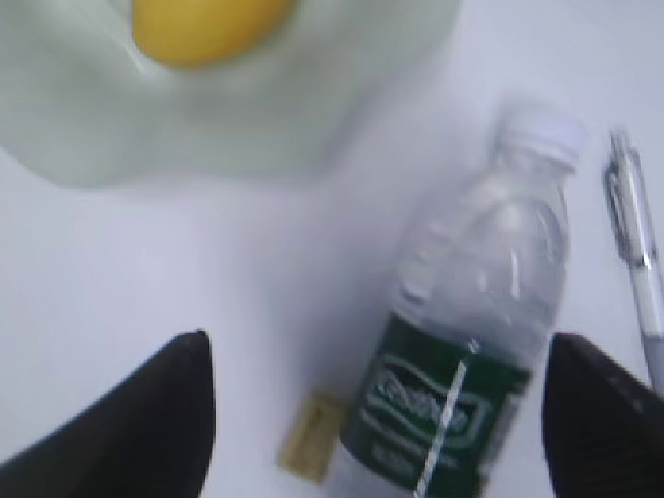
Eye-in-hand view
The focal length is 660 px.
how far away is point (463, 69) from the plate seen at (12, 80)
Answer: 17.7 centimetres.
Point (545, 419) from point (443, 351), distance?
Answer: 11.9 centimetres.
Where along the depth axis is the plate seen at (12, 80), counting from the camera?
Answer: 24.3 centimetres.
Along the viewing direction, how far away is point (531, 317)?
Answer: 23.8 centimetres.
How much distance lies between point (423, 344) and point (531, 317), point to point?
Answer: 4.0 centimetres.
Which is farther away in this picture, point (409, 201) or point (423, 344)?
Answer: Point (409, 201).
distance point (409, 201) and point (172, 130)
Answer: 10.4 centimetres.
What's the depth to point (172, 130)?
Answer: 27.8 centimetres.
